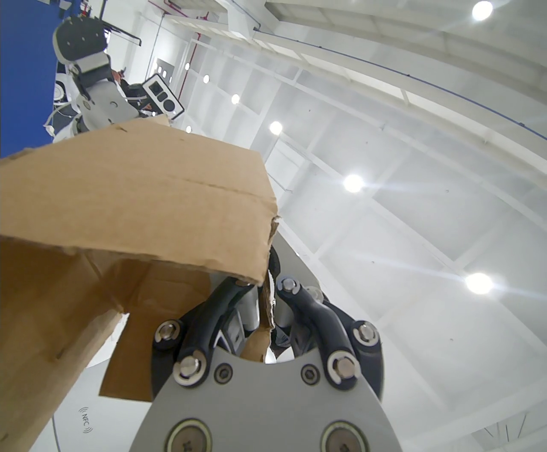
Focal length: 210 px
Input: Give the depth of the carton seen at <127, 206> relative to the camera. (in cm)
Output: Roughly 6.9 cm from the viewpoint.
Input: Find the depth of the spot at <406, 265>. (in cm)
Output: Around 466.0 cm.
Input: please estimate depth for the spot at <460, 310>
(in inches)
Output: 158.9 in.
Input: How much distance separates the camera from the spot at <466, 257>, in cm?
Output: 405.4 cm.
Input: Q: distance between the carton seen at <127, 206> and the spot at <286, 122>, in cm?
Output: Just about 742.3 cm.
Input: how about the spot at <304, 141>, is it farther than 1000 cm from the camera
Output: no
